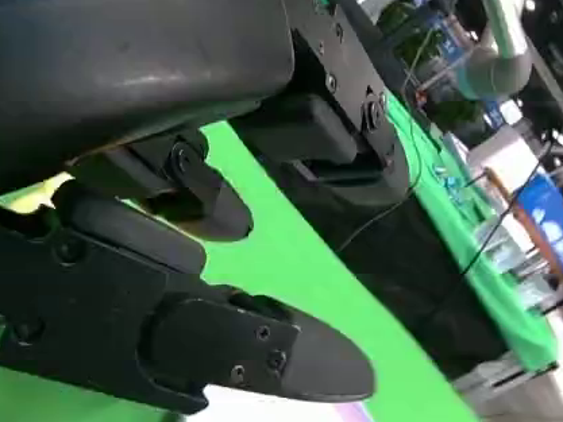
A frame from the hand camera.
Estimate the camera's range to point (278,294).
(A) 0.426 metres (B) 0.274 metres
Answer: A
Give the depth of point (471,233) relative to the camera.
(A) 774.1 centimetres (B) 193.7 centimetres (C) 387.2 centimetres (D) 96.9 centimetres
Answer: D
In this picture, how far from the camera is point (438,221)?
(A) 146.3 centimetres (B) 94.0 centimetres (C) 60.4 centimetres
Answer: B
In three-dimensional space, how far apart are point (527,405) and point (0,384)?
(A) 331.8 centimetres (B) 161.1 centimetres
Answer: A
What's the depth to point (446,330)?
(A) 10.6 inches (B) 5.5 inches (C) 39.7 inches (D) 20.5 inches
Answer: C
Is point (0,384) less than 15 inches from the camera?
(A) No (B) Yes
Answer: B
